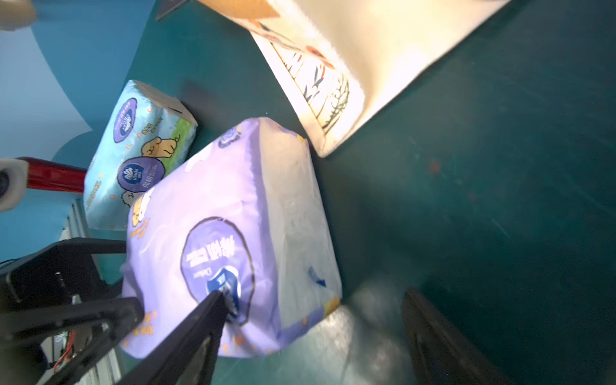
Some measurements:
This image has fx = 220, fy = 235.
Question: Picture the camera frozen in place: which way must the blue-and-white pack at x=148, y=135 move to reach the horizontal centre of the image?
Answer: right

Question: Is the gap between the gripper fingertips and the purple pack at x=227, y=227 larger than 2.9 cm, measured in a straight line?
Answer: Yep

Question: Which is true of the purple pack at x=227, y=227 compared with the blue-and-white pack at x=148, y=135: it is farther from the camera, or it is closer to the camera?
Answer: closer

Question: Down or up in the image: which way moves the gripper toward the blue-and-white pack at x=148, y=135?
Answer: up

